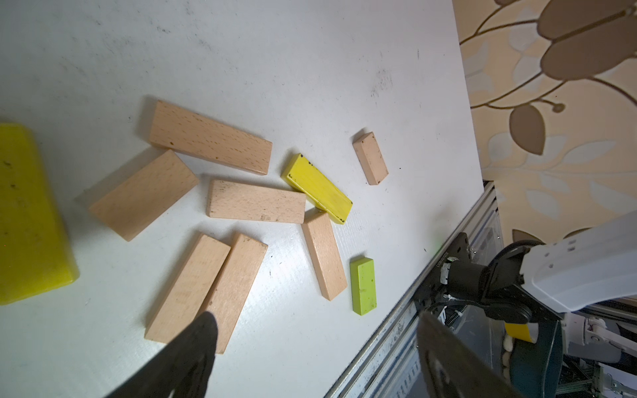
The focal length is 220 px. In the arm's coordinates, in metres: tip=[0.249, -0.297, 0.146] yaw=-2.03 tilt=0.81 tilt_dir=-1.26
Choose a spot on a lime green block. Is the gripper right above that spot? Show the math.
Lime green block: pixel (361, 267)
Spot straight below the gripper: (235, 270)
Error right in the image ≈ 0.151 m
Error up in the image ≈ -0.019 m
Image right, in the arm's axes = (cos(yaw), sin(yaw)) = (cos(-2.03), sin(-2.03)) = (-0.443, -0.896)
Image up, in the arm's axes = (-sin(yaw), cos(yaw)) = (0.896, -0.443)
Move = error right × image right + error up × image up = 0.151 × (-0.443, -0.896) + (-0.019) × (0.896, -0.443) = (-0.084, -0.127) m
Goal = tip + move = (0.249, -0.297) + (-0.084, -0.127) = (0.165, -0.424) m
Length of the move = √((-0.084)² + (-0.127)²) = 0.152 m
Lined up (within 0.02 m)? 0.152 ≥ 0.02, so no
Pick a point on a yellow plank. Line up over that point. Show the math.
Yellow plank: pixel (302, 174)
Spot straight below the gripper: (235, 270)
Error right in the image ≈ 0.062 m
Error up in the image ≈ 0.080 m
Image right, in the arm's axes = (cos(yaw), sin(yaw)) = (cos(-2.03), sin(-2.03)) = (-0.443, -0.896)
Image up, in the arm's axes = (-sin(yaw), cos(yaw)) = (0.896, -0.443)
Move = error right × image right + error up × image up = 0.062 × (-0.443, -0.896) + 0.080 × (0.896, -0.443) = (0.044, -0.091) m
Goal = tip + move = (0.249, -0.297) + (0.044, -0.091) = (0.293, -0.388) m
Length of the move = √(0.044² + (-0.091)²) = 0.101 m
Lined up already (within 0.02 m)? 0.101 ≥ 0.02, so no
